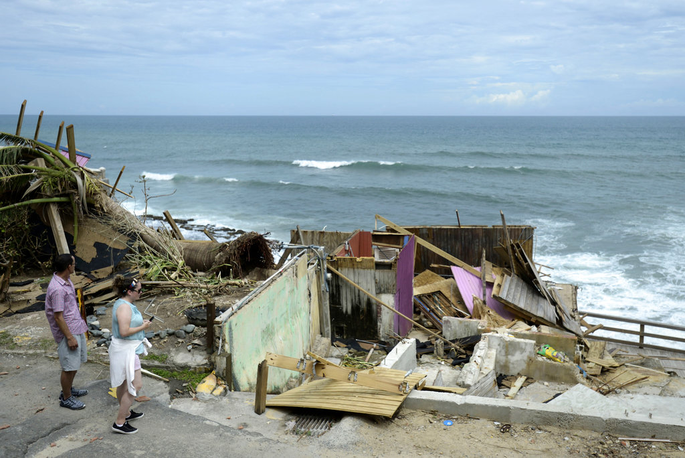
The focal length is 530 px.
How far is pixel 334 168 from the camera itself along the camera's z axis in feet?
178

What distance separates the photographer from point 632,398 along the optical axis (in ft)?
24.0

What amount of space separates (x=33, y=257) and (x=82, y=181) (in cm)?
159

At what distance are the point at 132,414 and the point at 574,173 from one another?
49.8 metres

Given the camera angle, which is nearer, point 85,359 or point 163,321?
point 85,359

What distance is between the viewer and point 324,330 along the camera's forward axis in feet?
30.7

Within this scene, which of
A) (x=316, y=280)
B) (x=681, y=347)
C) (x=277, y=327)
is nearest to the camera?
(x=277, y=327)

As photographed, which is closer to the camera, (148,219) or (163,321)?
(163,321)

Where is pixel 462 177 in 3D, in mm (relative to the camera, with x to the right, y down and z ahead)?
(10626, -4529, 46531)

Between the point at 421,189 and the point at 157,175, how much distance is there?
23853 mm

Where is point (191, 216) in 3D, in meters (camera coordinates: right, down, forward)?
(-8.49, -0.70, 29.58)

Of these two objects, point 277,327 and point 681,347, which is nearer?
point 277,327

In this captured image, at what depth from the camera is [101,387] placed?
18.6 ft

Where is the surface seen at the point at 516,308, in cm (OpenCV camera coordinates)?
(360, 164, 1085)

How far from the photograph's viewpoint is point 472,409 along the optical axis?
560 cm

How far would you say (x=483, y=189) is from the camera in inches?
1612

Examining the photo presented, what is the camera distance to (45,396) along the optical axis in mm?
5551

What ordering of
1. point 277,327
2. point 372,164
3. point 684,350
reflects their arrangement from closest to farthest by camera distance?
1. point 277,327
2. point 684,350
3. point 372,164

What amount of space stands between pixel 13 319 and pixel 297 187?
34534 mm

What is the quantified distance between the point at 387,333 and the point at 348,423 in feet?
16.5

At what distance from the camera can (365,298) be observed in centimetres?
1002

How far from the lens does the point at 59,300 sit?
4902mm

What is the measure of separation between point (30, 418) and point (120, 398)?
1079 mm
